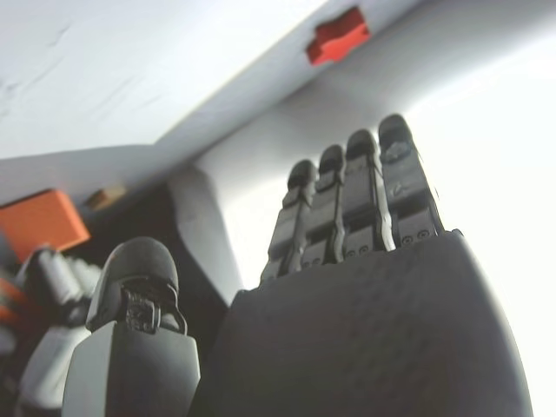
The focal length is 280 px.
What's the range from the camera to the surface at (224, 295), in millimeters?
About 563 millimeters.

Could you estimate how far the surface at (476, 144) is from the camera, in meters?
About 0.321 meters.

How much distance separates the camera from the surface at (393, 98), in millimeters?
About 333 millimeters.

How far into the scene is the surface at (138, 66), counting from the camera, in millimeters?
About 171 millimeters.

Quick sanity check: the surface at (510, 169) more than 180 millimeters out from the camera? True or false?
True.

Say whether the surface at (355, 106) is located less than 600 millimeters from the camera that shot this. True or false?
True.

